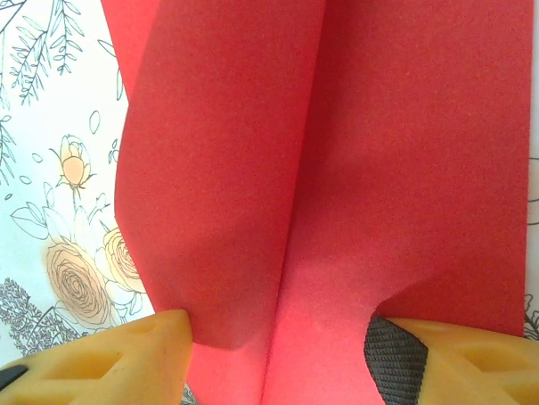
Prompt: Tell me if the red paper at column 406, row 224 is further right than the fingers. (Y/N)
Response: Y

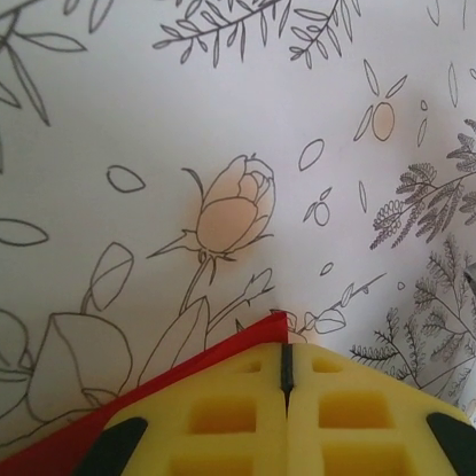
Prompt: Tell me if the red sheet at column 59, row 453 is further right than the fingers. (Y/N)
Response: N

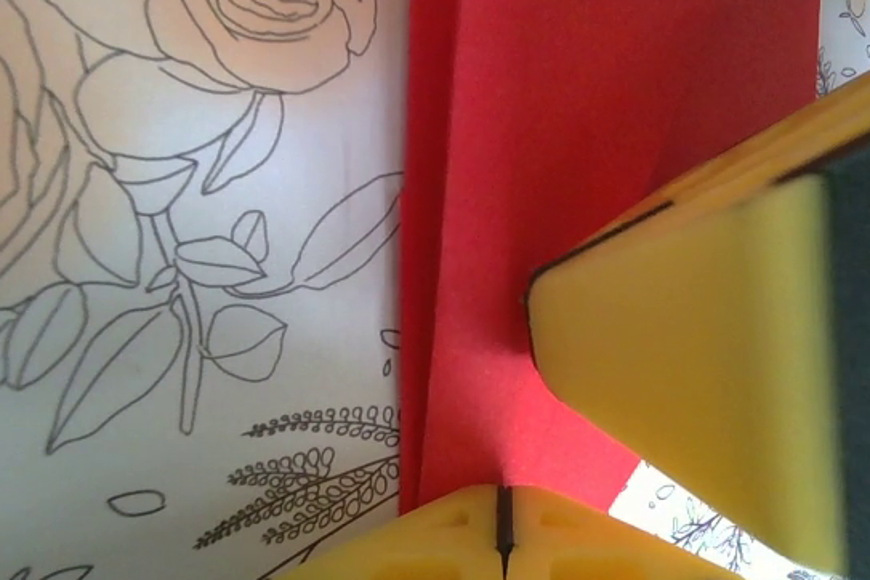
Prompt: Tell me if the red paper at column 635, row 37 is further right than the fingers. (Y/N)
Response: Y

